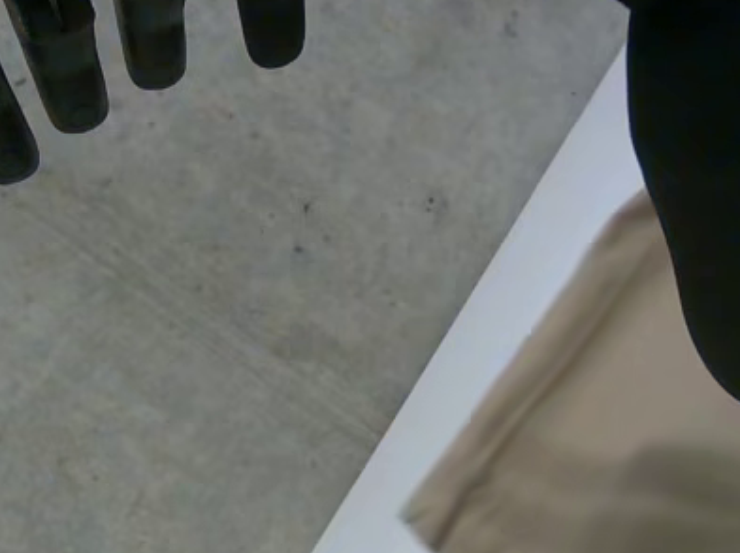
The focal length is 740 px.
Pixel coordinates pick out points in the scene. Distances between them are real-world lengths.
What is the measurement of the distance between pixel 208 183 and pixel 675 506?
1.581 ft

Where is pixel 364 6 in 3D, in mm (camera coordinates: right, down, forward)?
(-8, -254, 722)

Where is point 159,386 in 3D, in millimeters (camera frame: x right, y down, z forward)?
(-173, 90, 588)

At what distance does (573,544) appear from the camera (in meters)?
0.29

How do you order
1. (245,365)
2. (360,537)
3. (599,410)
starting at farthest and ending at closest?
(245,365) → (360,537) → (599,410)

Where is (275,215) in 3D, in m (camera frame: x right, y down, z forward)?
(-0.084, -0.053, 0.650)

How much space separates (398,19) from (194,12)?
19.3cm

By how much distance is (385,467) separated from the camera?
57.1 cm

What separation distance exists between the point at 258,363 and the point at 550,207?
0.28 meters

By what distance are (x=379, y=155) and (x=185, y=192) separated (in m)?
0.18

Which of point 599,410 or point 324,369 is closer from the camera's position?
point 599,410

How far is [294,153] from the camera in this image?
0.67 metres

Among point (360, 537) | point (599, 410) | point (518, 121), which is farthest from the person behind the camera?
point (518, 121)

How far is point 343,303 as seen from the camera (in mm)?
651

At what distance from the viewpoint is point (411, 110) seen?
2.341 feet

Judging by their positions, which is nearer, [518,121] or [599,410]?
[599,410]

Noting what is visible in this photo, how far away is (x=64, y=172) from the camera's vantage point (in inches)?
23.74

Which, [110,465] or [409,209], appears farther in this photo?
[409,209]

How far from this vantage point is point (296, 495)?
0.60 metres

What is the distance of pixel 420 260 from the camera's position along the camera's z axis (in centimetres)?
68.3

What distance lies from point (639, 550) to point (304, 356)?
0.41m

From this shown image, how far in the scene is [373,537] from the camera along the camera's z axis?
1.583 feet

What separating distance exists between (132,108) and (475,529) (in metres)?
0.46
